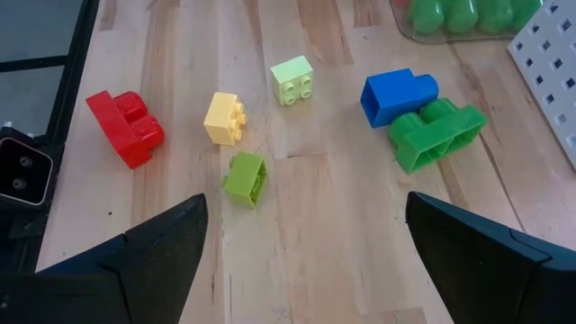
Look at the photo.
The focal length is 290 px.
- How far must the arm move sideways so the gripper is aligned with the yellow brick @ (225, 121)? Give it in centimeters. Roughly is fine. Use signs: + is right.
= -6
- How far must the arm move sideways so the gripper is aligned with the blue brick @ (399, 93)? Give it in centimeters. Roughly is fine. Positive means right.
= +8
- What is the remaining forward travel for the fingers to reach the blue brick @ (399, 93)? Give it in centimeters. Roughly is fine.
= 14
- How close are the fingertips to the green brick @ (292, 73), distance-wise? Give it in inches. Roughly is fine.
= 6
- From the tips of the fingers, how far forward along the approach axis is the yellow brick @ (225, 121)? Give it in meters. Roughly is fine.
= 0.13
